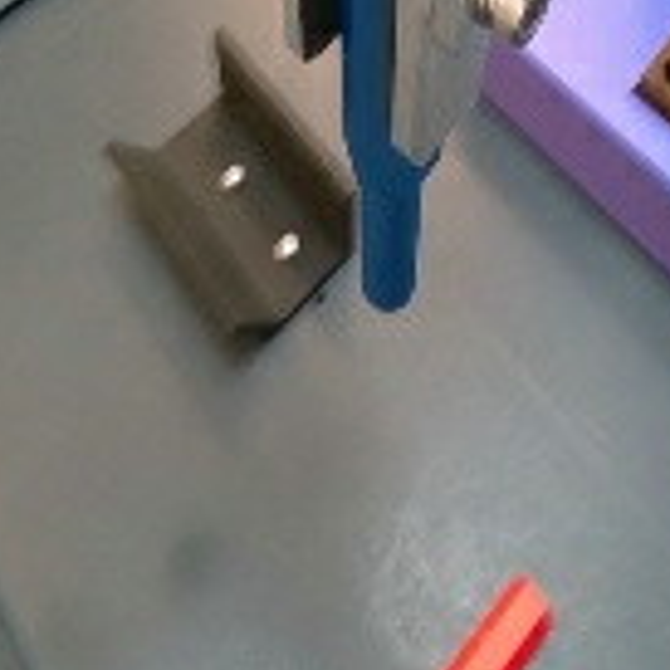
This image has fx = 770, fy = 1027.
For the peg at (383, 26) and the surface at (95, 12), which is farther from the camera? surface at (95, 12)
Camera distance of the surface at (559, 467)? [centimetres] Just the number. 39.8
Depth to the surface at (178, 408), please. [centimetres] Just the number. 41.3
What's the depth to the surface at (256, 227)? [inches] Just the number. 17.5
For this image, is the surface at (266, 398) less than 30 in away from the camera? yes
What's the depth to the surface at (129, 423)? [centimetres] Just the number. 41.0
